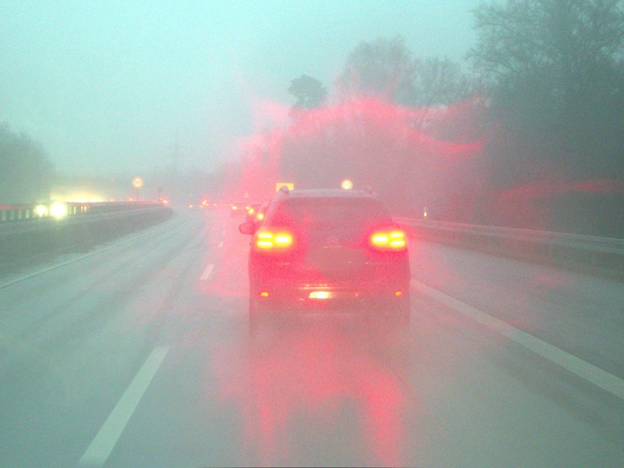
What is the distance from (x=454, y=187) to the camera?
1356 cm

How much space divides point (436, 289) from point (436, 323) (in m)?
0.35

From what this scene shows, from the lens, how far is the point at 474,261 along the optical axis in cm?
1365

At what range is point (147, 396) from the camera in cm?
1043

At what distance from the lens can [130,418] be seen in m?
9.67

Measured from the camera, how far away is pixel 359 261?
536 inches

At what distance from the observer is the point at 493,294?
13.7 metres

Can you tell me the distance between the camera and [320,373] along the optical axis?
44.7 ft

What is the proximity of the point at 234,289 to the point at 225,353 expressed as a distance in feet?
2.16

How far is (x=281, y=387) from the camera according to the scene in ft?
44.8

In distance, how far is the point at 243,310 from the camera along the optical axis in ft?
44.9

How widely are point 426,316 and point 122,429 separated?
17.5 ft

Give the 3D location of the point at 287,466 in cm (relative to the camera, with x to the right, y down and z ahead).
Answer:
(-14, 133, 771)

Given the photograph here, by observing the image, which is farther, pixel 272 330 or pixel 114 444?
pixel 272 330

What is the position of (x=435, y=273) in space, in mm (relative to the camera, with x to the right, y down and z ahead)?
(1260, 403, 13621)

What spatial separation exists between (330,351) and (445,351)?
118 cm

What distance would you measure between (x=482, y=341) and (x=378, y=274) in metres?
1.27

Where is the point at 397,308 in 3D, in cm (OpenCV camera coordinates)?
(88, 76, 1377)

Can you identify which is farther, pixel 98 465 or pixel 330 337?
pixel 330 337

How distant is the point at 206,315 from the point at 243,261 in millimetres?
690
